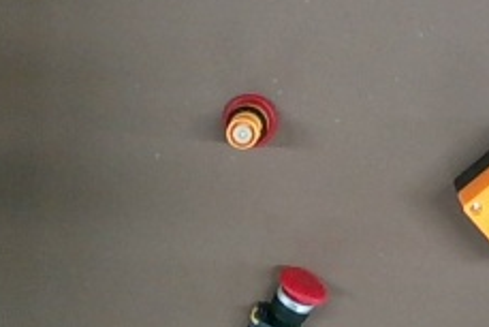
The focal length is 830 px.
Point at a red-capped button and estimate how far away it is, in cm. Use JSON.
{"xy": [302, 285], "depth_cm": 59.6}
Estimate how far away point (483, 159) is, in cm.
60.0
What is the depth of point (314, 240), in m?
0.613
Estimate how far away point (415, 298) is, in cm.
62.2
